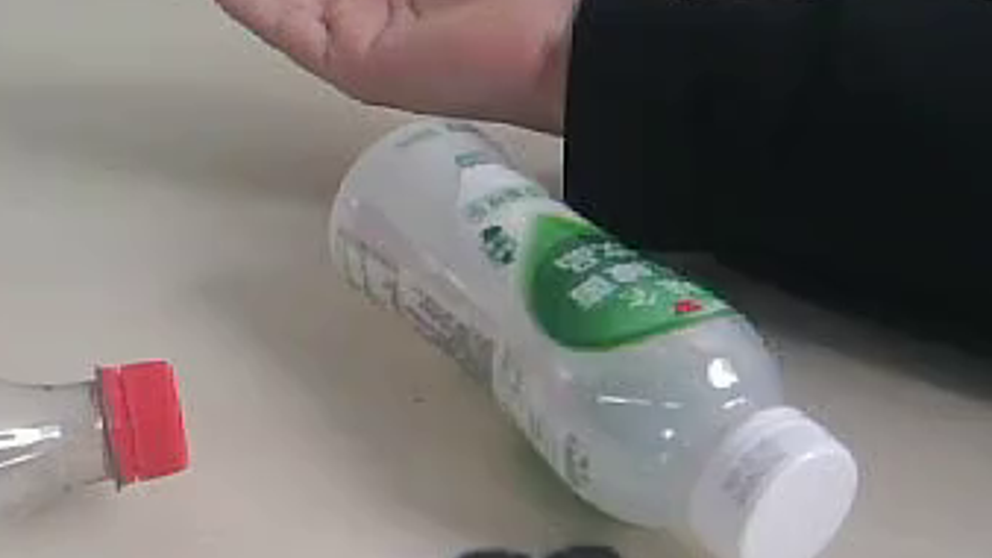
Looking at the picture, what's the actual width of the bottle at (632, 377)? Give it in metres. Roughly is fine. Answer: 0.06 m
